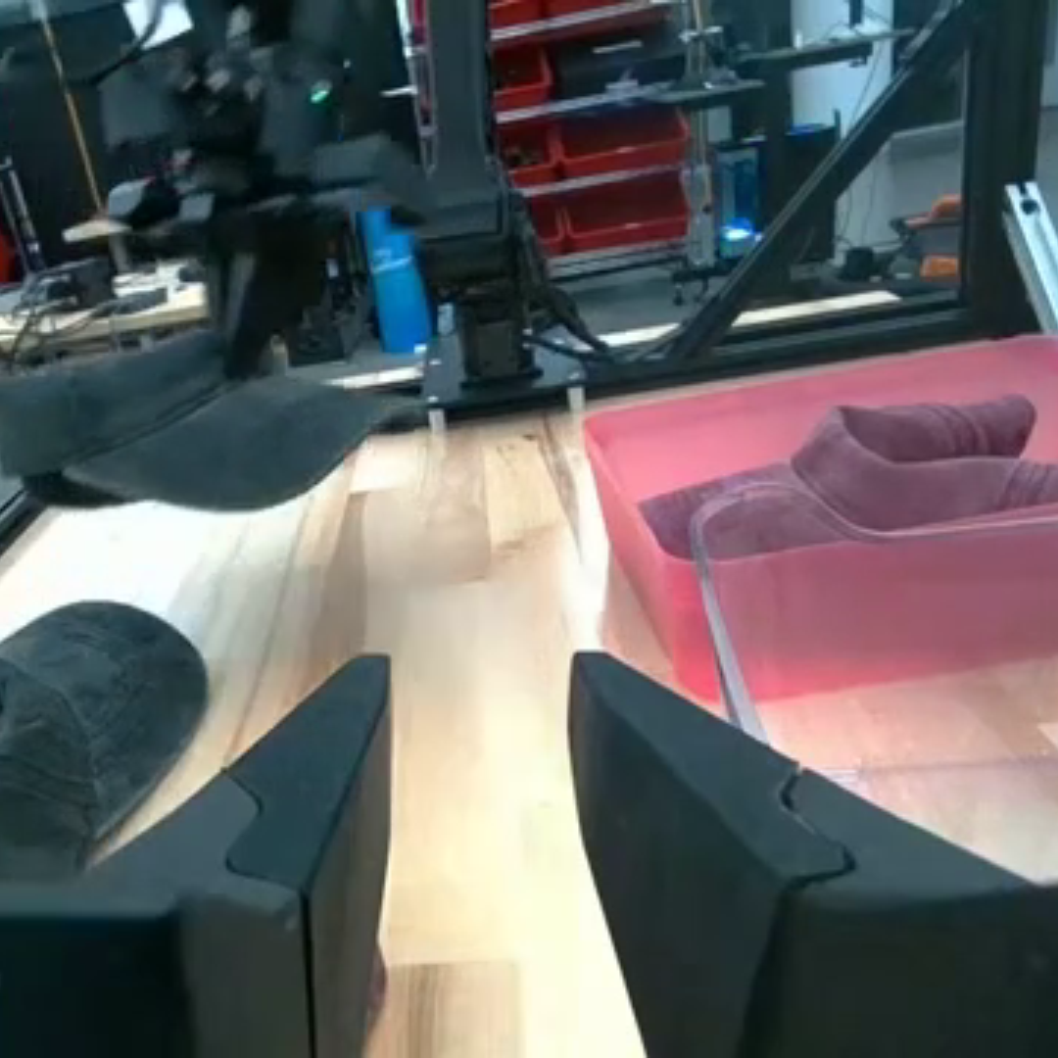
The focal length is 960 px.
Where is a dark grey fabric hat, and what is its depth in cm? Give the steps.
Location: (139, 427)
Edge pixels: (197, 506), (203, 332)
Apparent size = √((203 - 197)² + (506 - 332)²) = 174 px
True size ≈ 8.0 cm
Depth = focal length × true size / apparent size = 960 × 8.0 / 174 = 44.1 cm
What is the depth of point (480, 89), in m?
0.64
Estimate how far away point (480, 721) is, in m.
0.40
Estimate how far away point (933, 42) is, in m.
0.64
